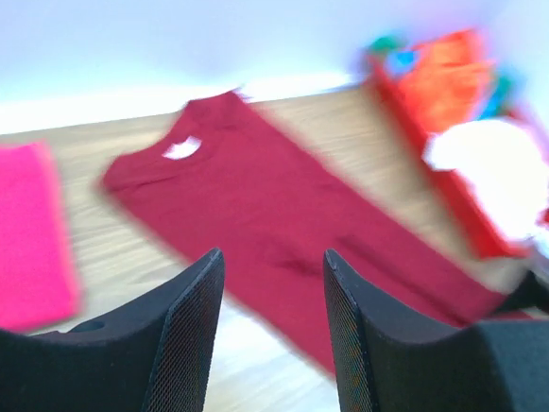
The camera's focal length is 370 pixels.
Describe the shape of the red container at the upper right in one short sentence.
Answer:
It looks like a rectangular box.
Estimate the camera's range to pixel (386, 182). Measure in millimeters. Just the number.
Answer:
630
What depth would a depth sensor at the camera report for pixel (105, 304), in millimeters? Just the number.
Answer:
407
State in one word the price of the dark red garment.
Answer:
Unknown
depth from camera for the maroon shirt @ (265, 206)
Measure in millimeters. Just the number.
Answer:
523
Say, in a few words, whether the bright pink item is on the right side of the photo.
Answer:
No, it's on the left.
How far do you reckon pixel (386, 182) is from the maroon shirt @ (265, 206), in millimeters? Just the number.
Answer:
234
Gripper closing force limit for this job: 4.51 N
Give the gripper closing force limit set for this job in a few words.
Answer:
4.51 N
